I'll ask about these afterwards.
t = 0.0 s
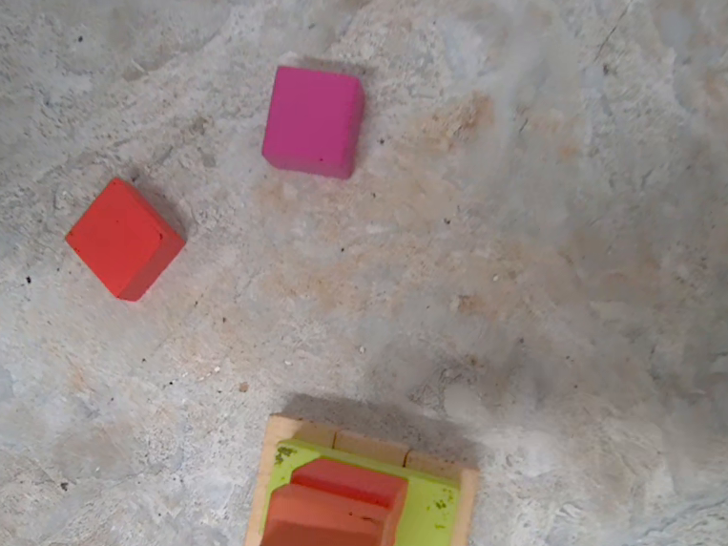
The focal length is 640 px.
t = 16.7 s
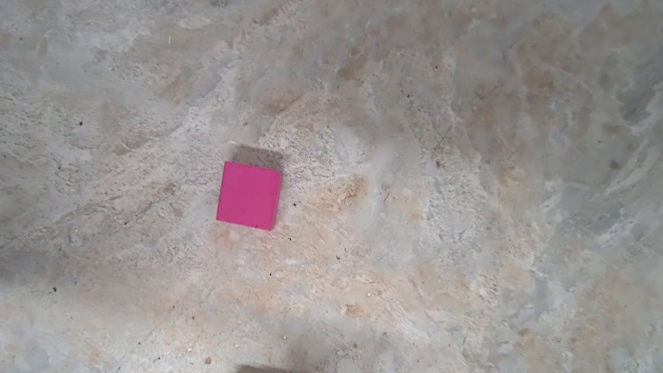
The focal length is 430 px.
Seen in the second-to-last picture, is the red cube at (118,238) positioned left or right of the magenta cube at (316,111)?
left
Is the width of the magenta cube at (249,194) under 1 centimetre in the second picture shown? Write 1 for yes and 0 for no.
0
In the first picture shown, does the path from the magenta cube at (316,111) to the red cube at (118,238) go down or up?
down
